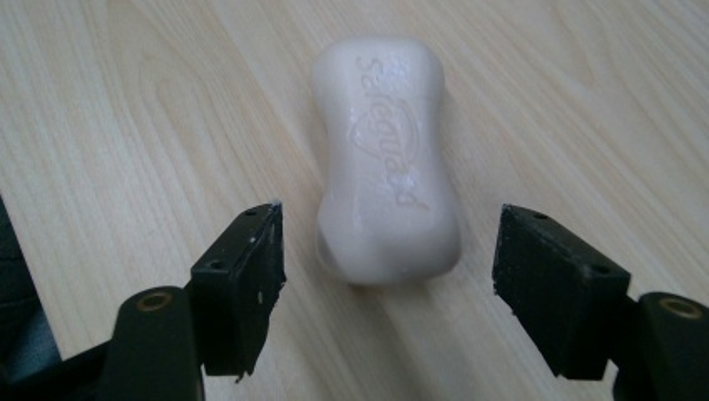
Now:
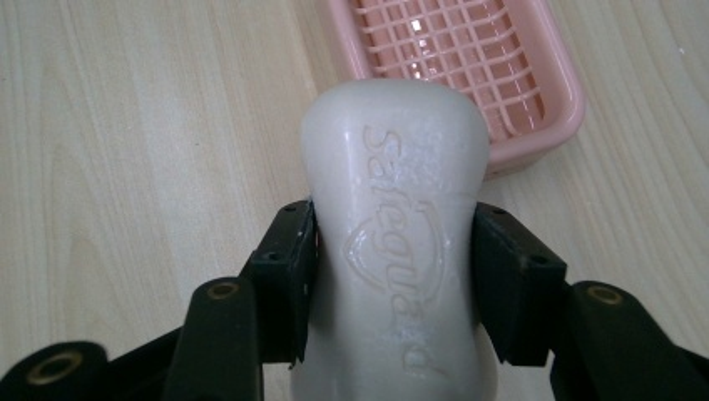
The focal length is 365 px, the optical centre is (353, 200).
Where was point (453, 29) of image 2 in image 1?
out of view
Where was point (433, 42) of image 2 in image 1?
out of view
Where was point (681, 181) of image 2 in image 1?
out of view
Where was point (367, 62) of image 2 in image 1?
out of view
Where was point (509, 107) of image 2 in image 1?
out of view
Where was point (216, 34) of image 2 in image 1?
out of view
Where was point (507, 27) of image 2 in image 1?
out of view
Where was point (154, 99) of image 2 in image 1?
out of view
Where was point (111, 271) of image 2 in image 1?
[151, 18]
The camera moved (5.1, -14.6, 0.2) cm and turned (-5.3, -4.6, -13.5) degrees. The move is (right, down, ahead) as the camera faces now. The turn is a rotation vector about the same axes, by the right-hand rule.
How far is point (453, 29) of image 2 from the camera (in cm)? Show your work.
Same point in image 1: out of view, so can't triangulate
Estimated depth ≈ 16.7 cm
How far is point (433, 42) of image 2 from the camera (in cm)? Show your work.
Same point in image 1: out of view, so can't triangulate
Estimated depth ≈ 16.7 cm
